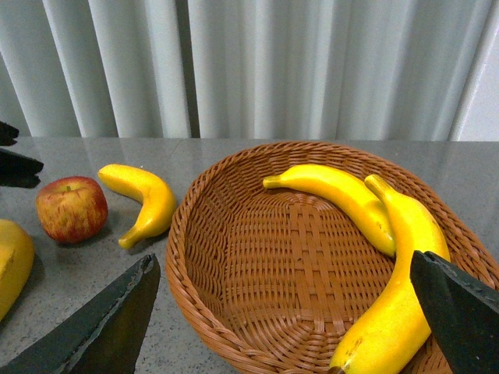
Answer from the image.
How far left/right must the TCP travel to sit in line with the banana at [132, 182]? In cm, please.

left by 16.0 cm

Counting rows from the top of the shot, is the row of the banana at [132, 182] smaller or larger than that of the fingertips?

smaller

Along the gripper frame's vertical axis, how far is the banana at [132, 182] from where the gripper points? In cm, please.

down by 12.2 cm

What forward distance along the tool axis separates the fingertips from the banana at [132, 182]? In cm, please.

27.6 cm

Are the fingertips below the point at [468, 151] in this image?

yes

